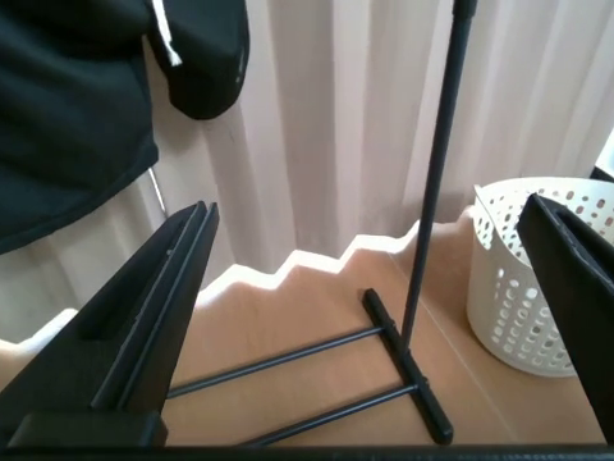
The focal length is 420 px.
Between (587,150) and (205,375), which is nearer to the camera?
(205,375)

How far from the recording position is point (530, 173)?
127.3 centimetres

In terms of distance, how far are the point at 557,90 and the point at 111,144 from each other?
3.706 ft

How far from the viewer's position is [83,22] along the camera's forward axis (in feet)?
1.15

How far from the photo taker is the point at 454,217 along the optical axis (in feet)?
4.15

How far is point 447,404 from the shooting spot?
0.87 m

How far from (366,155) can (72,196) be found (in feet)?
2.52

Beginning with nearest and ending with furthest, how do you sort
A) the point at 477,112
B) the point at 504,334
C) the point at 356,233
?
the point at 504,334
the point at 477,112
the point at 356,233

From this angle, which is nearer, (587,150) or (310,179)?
(310,179)

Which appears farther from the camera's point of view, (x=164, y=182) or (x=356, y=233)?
(x=356, y=233)

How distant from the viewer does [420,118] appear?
3.298 feet

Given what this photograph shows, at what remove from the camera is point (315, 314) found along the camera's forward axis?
3.505 feet

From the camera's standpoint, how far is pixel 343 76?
892mm

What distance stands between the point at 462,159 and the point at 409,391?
628 millimetres

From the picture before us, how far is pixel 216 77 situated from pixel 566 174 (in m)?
1.28

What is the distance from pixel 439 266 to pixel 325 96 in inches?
23.15

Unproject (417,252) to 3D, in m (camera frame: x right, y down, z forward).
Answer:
(0.195, 0.039, 0.731)

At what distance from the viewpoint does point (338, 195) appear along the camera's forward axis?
3.502 feet

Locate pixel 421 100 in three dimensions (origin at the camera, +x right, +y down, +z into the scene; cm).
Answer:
(26.8, -30.5, 96.7)

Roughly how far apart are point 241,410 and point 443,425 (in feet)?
1.36

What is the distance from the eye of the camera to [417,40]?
0.89 meters

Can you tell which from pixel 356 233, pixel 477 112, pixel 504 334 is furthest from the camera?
pixel 356 233

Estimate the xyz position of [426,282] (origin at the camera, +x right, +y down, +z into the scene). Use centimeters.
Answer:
(32.8, 14.2, 113.6)
